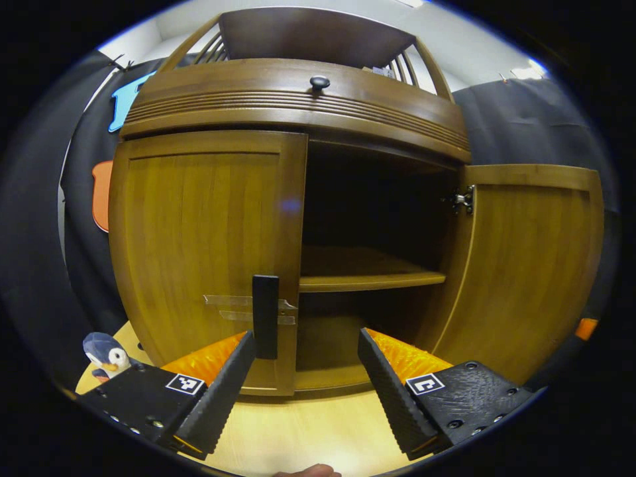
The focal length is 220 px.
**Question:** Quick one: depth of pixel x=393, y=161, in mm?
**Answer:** About 312 millimetres from the camera.

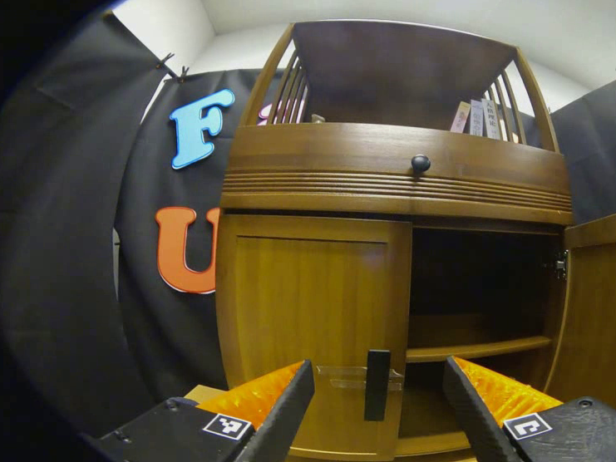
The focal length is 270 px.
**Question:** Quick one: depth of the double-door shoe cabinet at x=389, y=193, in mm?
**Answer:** About 332 millimetres from the camera.

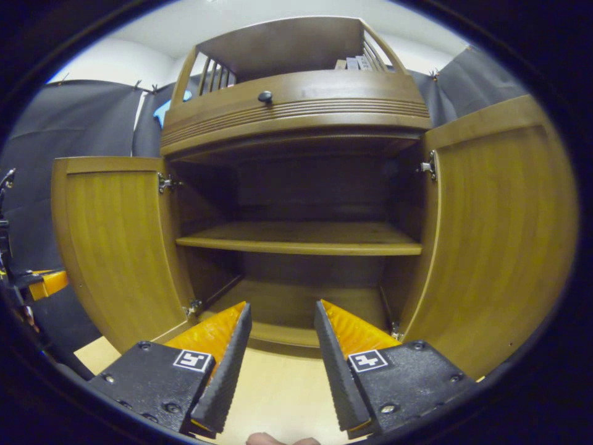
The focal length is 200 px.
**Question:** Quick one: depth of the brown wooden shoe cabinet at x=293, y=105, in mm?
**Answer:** About 284 millimetres from the camera.

